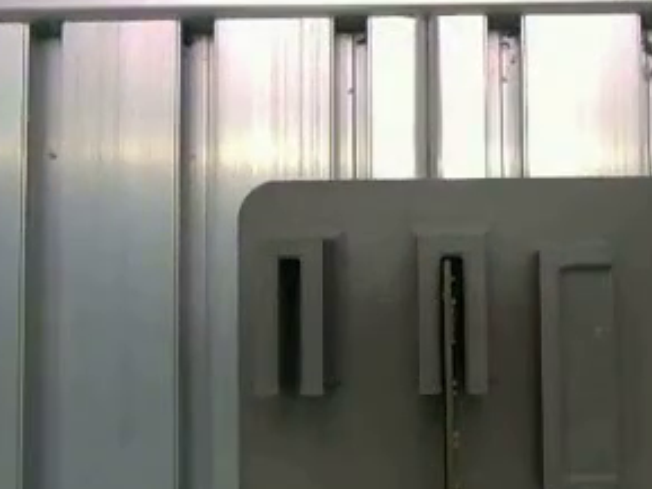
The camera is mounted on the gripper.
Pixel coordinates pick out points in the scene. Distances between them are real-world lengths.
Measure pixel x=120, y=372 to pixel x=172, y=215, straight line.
4.2 cm.
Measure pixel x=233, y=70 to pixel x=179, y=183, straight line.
3.2 cm.
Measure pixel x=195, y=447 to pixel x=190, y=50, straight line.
10.3 cm.
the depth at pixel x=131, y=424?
23.5 cm.
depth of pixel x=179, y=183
23.6 cm.
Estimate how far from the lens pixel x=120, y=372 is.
23.6 cm.
